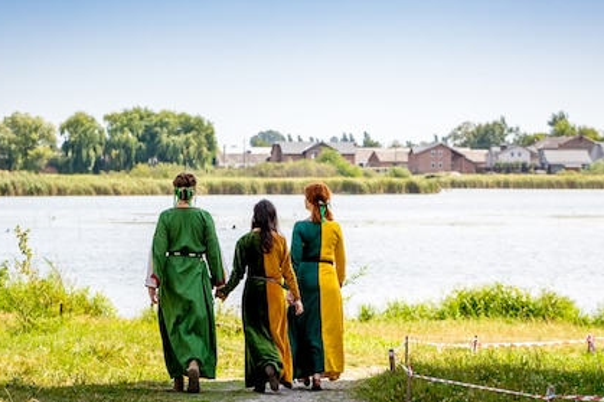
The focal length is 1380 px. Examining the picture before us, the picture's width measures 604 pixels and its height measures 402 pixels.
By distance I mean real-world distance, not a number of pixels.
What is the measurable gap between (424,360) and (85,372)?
134 inches

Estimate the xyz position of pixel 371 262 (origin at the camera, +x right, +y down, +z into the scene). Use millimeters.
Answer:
(2279, 2042, 45258)

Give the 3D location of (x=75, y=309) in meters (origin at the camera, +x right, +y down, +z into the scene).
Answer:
(-3.51, 1.68, 21.39)

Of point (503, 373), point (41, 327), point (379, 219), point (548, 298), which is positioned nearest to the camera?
point (503, 373)

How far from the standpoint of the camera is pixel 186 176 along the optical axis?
1291 cm

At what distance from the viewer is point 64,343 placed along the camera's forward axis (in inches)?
617

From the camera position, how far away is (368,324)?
22010 mm

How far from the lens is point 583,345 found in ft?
62.1

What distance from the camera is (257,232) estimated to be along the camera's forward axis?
42.3 ft

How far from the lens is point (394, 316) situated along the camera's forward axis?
24.3m

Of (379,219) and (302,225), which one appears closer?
(302,225)

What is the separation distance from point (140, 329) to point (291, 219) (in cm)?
4752

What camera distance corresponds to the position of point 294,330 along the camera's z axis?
13.3 metres

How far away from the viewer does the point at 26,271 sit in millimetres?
20365

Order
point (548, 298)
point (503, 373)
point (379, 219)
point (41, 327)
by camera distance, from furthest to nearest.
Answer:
point (379, 219) > point (548, 298) > point (41, 327) > point (503, 373)

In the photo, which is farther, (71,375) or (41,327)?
(41,327)

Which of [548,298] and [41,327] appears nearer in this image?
[41,327]

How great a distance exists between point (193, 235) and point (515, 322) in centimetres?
1140

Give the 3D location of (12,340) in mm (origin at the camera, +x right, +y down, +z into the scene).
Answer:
(-3354, 1620, 15990)

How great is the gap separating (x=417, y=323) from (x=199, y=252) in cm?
995

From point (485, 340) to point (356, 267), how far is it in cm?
2357

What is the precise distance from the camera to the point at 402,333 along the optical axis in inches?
795

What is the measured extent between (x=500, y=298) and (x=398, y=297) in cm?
885
